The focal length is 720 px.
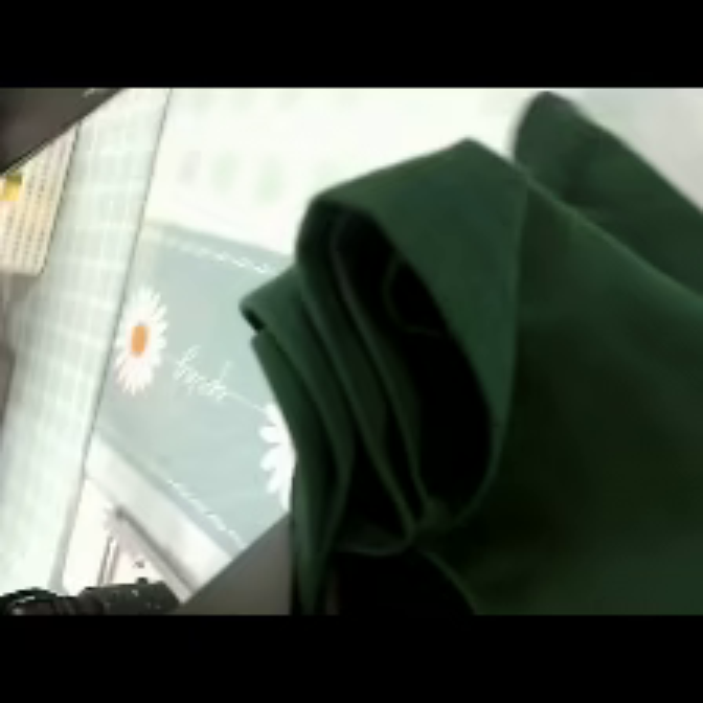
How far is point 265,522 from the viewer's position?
576mm

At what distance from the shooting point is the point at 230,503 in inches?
24.24
